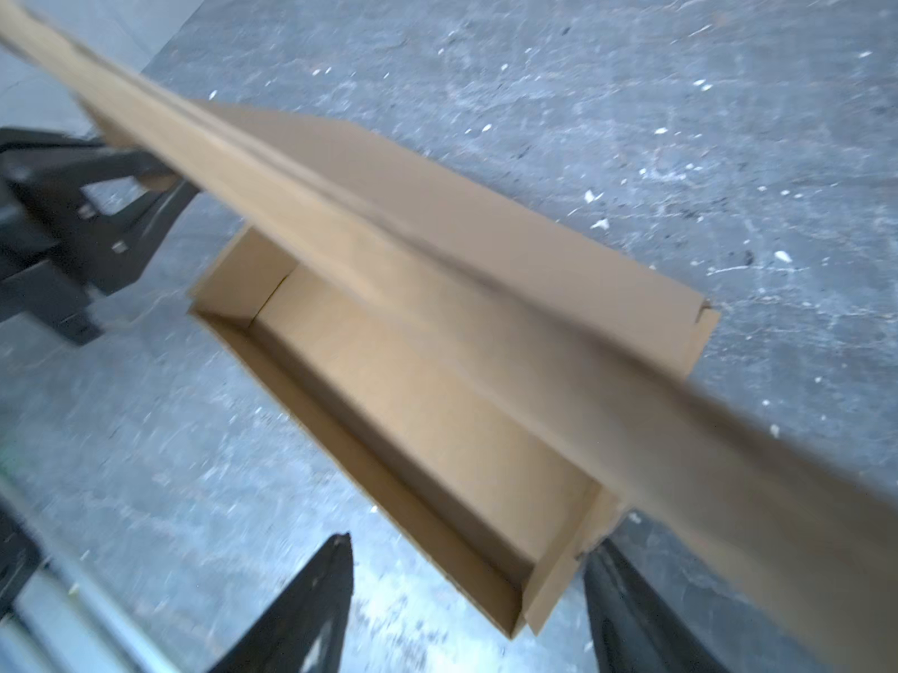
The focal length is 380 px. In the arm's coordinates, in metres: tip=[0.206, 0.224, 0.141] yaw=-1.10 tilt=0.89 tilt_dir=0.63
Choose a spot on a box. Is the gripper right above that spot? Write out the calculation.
Box: at (486, 498)
Where the gripper would land: (518, 532)
Offset right in the image ≈ -0.018 m
Offset up in the image ≈ 0.016 m
Image right, in the arm's axes = (cos(yaw), sin(yaw)) = (cos(-1.10), sin(-1.10)) = (0.454, -0.891)
Image up, in the arm's axes = (-sin(yaw), cos(yaw)) = (0.891, 0.454)
Move = offset right × image right + offset up × image up = -0.018 × (0.454, -0.891) + 0.016 × (0.891, 0.454) = (0.006, 0.023) m
New position = tip + move = (0.206, 0.224) + (0.006, 0.023) = (0.212, 0.247) m
Distance to move = √(0.006² + 0.023²) = 0.024 m
Lined up (within 0.02 m)? 0.024 ≥ 0.02, so no
